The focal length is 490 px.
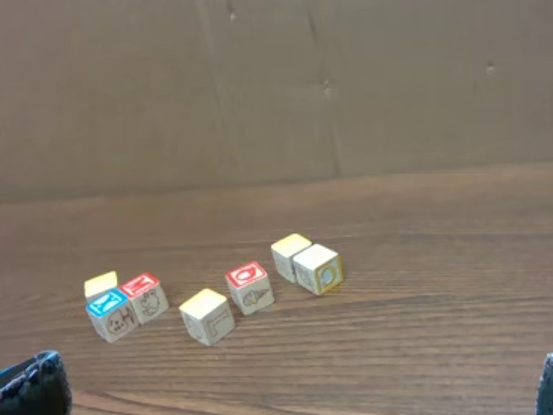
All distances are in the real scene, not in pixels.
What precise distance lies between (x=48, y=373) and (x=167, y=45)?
614 millimetres

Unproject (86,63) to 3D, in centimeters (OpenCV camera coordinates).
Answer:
(-27.0, -20.5, 70.0)

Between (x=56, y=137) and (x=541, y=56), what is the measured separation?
69.5 cm

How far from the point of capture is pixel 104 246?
62.3 centimetres

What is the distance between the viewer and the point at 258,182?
699 millimetres

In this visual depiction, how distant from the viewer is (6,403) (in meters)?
0.078

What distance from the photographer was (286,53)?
1.960 feet

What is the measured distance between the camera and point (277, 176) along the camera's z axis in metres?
0.683

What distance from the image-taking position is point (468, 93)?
0.550 meters

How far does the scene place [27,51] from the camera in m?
0.724

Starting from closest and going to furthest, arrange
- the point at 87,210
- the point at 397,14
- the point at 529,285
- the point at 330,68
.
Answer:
the point at 529,285 < the point at 397,14 < the point at 330,68 < the point at 87,210

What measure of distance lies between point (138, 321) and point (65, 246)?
0.261 metres

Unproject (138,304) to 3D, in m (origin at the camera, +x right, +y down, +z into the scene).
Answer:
(-0.123, 0.087, 0.443)

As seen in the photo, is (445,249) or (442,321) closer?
(442,321)

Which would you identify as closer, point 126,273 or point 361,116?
point 126,273

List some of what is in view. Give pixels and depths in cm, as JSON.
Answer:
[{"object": "cardboard wall", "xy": [424, 39], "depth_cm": 53.8}]

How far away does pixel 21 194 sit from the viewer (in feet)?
2.877

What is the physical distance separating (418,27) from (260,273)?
331 mm
